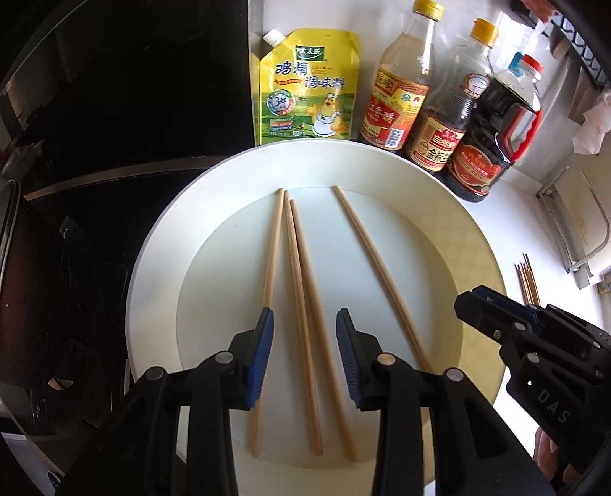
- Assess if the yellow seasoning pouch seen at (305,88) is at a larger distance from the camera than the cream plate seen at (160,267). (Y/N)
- Y.
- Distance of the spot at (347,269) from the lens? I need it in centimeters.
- 20.1 cm.
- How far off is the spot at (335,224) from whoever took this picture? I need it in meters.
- 0.220 m.
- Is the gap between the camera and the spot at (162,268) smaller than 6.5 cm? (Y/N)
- N.
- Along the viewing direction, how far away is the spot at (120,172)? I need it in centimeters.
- 26.5 cm.
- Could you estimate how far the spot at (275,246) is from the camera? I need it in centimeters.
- 20.1 cm.
